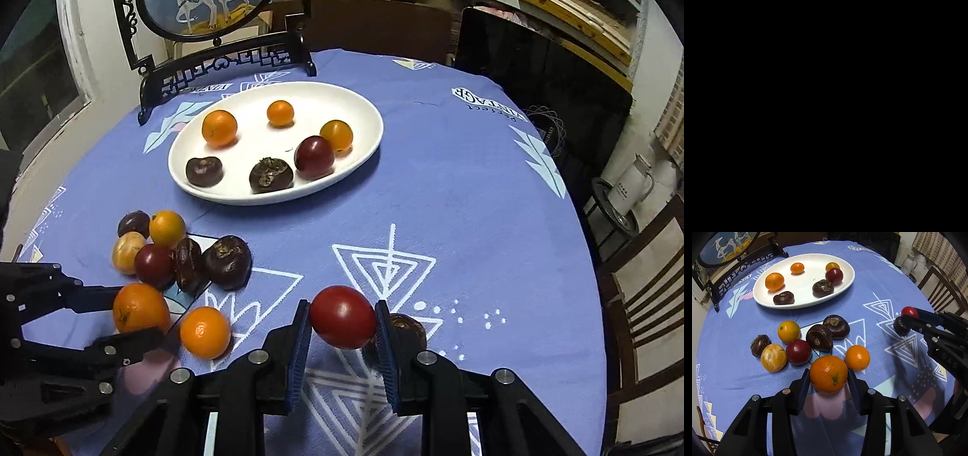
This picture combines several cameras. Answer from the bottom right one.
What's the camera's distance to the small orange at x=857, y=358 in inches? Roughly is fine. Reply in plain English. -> Approximately 5 in.
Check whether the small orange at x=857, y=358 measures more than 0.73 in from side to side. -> yep
